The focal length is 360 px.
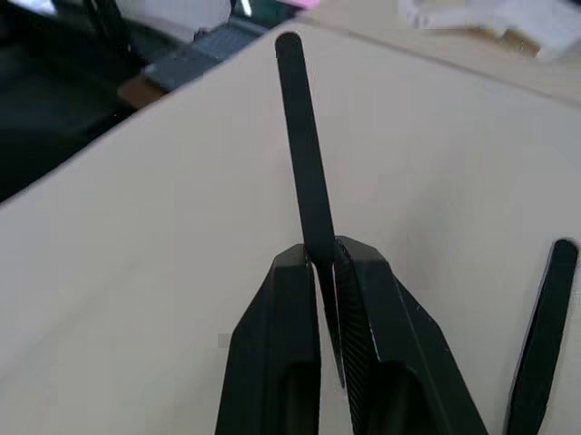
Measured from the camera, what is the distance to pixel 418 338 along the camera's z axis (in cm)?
6.2

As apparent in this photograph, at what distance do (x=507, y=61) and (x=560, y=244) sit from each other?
5.23 inches

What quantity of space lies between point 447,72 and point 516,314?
0.494 ft

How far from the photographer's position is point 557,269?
0.128 m

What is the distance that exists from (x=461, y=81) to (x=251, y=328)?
0.658ft

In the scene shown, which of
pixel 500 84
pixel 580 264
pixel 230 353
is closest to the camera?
pixel 230 353

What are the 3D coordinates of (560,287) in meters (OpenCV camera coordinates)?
(0.095, 0.025, 0.124)

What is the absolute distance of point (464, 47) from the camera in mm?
224

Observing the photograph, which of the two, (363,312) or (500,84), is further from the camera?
(500,84)

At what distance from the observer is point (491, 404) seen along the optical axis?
10.5 centimetres

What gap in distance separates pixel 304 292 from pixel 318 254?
0.084ft

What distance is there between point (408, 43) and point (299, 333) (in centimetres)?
23.0

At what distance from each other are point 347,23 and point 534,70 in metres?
0.126

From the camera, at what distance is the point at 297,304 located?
0.220 feet

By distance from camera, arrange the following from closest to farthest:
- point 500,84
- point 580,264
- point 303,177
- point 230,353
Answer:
point 230,353 → point 303,177 → point 580,264 → point 500,84

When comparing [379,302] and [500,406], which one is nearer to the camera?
[379,302]

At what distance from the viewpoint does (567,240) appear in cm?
13.5

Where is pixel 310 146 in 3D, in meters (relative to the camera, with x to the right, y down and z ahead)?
(0.006, -0.020, 0.100)

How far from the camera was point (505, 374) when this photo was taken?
0.361ft

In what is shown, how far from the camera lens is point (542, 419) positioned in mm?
102

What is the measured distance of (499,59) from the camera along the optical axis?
21.4cm

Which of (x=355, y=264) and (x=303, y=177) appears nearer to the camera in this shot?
(x=355, y=264)

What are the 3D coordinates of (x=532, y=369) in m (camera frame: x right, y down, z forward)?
(0.075, 0.048, 0.110)
